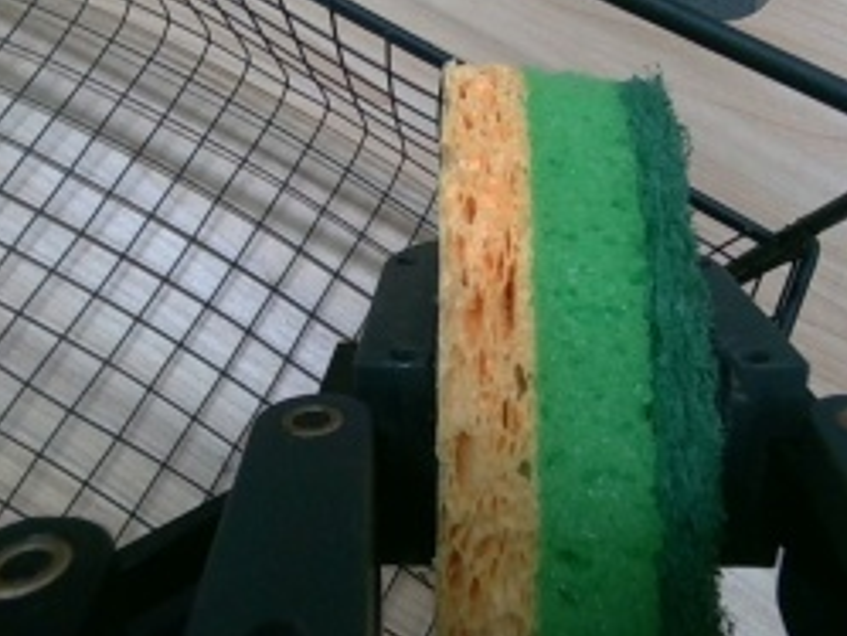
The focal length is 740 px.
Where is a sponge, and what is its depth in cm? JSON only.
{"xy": [579, 440], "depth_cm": 6.7}
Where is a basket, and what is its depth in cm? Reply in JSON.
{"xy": [100, 198], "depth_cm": 20.0}
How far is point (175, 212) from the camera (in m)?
0.201
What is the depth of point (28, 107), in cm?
20.6
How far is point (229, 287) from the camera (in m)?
0.196
